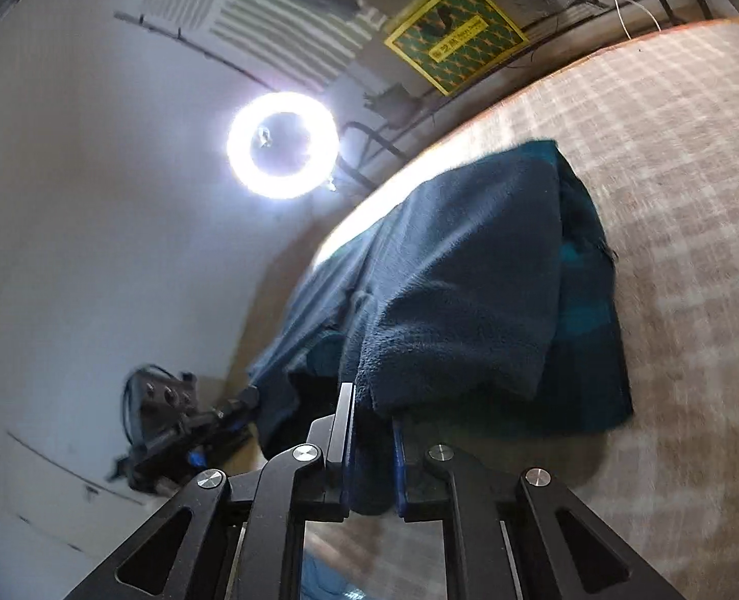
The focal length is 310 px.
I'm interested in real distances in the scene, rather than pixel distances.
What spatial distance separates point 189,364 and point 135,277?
0.858 meters

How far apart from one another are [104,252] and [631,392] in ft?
9.670

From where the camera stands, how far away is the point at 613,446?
12.3 cm

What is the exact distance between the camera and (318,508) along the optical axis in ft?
0.216

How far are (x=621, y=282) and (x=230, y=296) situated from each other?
2.768m

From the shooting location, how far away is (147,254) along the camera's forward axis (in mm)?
2125

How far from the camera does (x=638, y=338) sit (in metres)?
0.139

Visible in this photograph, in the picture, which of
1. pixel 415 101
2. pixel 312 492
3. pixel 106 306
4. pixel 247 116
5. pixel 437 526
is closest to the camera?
pixel 312 492

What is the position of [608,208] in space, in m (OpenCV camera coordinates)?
(0.189, -0.075, 0.190)

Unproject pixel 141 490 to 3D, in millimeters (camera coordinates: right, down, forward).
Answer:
(-199, 162, 180)

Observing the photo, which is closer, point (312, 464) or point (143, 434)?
point (312, 464)

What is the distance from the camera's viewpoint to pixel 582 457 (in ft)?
0.441

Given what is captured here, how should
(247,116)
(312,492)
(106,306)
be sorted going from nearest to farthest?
(312,492)
(247,116)
(106,306)

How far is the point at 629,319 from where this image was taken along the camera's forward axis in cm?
14.9

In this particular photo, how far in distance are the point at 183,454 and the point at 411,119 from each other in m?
1.211

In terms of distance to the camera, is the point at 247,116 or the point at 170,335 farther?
the point at 170,335

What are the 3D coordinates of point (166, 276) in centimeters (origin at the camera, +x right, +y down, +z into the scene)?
(-168.0, -20.7, 221.9)

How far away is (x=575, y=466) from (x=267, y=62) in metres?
1.383

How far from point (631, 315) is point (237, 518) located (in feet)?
0.737

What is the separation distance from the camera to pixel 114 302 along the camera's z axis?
6.245ft

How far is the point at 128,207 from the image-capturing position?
2017 mm

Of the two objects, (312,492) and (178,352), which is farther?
(178,352)

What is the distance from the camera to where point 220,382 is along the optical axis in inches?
93.08
